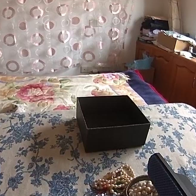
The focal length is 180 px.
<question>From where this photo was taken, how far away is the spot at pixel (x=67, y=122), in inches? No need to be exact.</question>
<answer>17 inches.</answer>
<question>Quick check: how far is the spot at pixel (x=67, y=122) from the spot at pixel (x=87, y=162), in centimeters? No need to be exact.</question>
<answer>13 centimeters.</answer>
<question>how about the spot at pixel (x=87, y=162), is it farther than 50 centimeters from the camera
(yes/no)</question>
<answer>No.</answer>
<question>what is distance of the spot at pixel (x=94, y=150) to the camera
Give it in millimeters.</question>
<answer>341 millimeters.</answer>
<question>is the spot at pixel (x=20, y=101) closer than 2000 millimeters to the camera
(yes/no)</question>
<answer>Yes.</answer>
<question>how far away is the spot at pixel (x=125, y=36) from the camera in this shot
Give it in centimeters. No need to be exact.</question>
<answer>229 centimeters.</answer>
